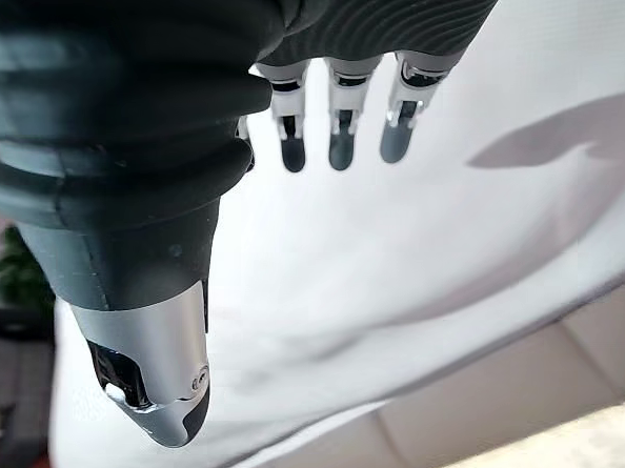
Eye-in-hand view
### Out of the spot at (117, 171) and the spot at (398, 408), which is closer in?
spot at (117, 171)

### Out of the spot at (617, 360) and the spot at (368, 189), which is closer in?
spot at (368, 189)

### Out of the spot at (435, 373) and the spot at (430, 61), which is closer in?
spot at (430, 61)

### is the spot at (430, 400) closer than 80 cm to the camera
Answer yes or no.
yes

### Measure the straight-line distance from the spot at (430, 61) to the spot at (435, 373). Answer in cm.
28.6

